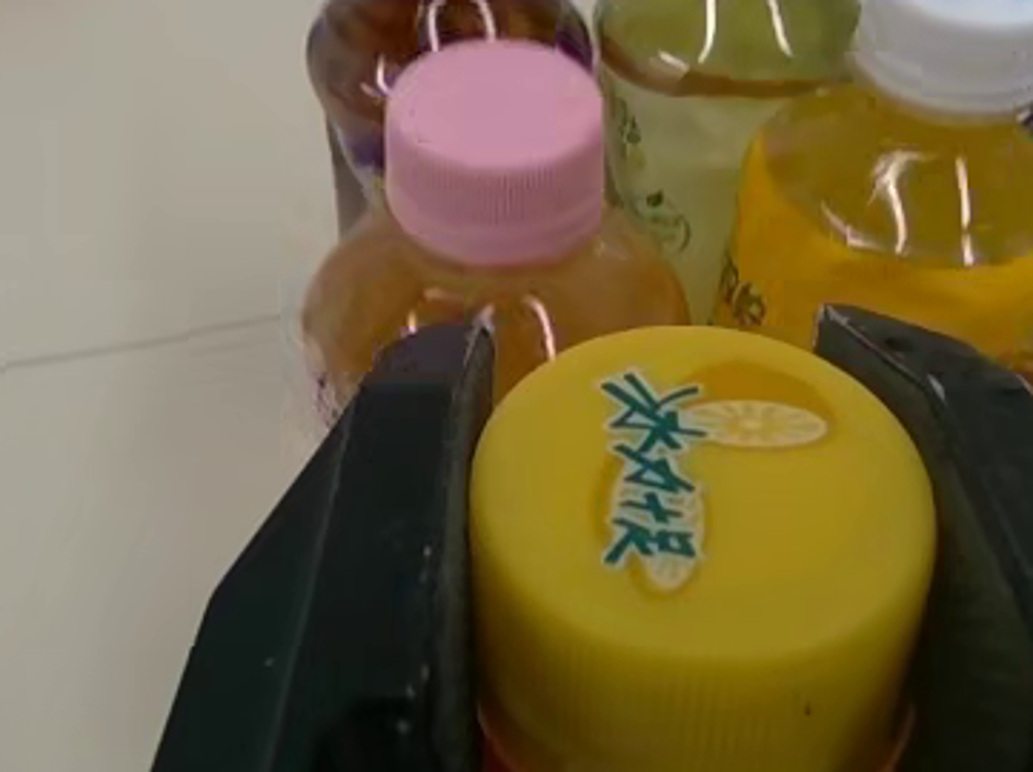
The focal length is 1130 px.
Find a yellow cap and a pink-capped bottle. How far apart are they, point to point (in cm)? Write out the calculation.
Yellow cap: at (705, 518), depth ≈ 7.3 cm
Pink-capped bottle: at (493, 233), depth ≈ 14.7 cm
Offset in the image plane ≈ 2.6 cm
Depth offset = 14.7 − 7.3 = 7.4 cm
Total distance = √(offset in the image plane² + depth offset²) = √(2.6² + 7.4²) = 7.8 cm
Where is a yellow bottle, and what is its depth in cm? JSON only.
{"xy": [902, 193], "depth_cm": 18.2}
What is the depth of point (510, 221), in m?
0.15
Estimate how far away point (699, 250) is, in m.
0.26
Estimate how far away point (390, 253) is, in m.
0.17
